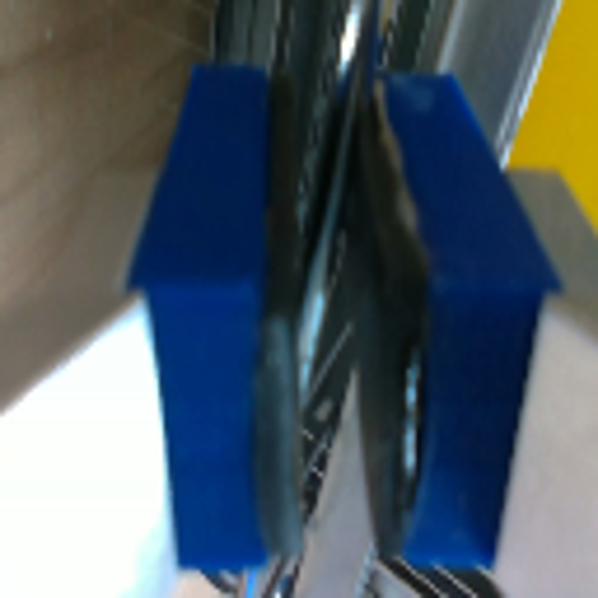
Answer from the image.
Prompt: How distant is the surface at column 156, row 95 from the surface at column 30, row 95?
Response: 5.9 cm.

Prompt: The surface at column 105, row 100 is how far from the camera?
Response: 18.0 cm.

Prompt: how far is it the surface at column 67, row 207 to the surface at column 39, row 72
Response: 3.5 cm.

Prompt: Is the distance from the camera to the surface at column 30, row 95 smaller than the distance from the camera to the surface at column 142, row 49?
Response: Yes.

